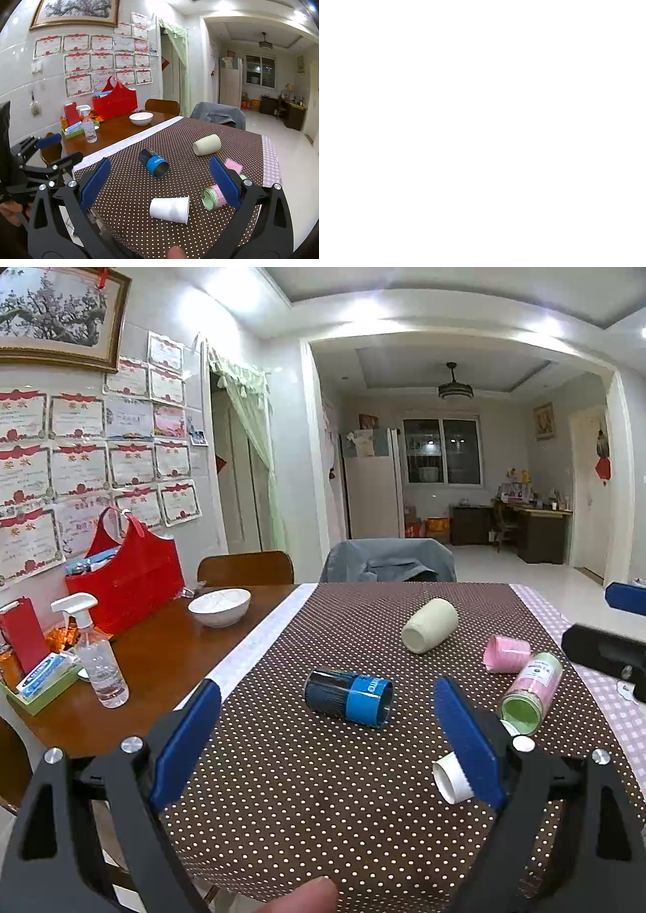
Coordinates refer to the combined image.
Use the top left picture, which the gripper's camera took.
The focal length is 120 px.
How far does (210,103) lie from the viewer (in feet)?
3.453

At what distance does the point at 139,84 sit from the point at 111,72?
1.352 feet

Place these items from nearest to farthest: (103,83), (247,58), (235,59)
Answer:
(103,83)
(235,59)
(247,58)

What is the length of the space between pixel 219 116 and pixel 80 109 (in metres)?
1.035

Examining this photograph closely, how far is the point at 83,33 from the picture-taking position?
29.42 inches

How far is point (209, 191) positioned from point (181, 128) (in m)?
0.536

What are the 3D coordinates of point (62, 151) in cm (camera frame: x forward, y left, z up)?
(67.6, 70.7, -20.6)

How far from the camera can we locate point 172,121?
86.9 centimetres

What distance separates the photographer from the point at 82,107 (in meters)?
0.573

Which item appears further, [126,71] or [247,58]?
[247,58]

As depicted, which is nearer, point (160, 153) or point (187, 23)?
point (160, 153)

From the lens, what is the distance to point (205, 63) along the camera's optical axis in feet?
6.968

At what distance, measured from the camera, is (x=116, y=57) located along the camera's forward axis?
111.3 centimetres

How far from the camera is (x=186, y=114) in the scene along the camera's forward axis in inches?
104.54

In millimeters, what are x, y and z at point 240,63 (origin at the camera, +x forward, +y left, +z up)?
(2726, -2347, 1727)

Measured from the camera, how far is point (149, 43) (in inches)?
55.48

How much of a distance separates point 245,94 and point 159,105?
13.713 ft
